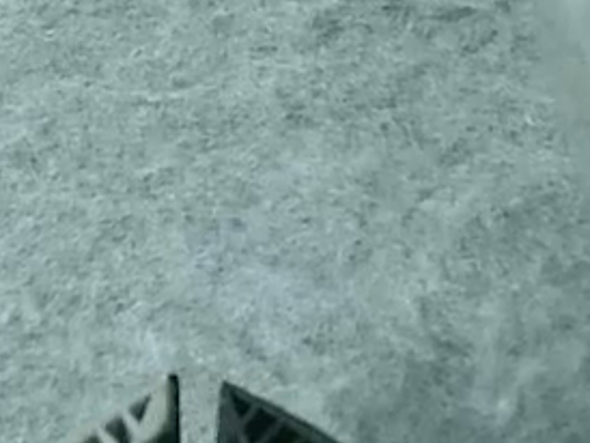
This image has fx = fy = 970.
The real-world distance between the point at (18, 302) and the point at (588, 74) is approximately 133 millimetres.
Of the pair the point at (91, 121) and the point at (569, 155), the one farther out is the point at (91, 121).
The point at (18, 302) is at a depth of 223 millimetres.
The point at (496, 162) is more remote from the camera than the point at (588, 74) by 34 millimetres.
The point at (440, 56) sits 228 millimetres from the camera.
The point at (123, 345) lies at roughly 210 millimetres from the camera.
